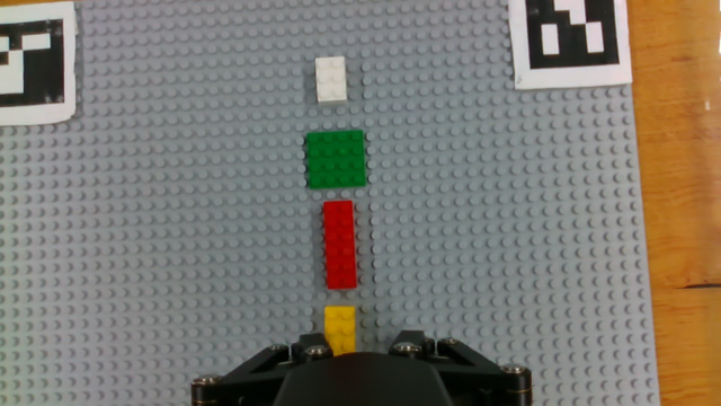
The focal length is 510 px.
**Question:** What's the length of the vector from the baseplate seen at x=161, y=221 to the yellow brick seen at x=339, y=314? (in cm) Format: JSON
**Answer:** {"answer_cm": 11.2}

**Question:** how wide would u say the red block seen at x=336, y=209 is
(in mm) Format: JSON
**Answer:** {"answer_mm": 15}

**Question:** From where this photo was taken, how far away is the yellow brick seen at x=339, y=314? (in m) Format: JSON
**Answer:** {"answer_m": 0.271}

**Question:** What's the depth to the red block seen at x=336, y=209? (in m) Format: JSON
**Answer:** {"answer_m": 0.275}

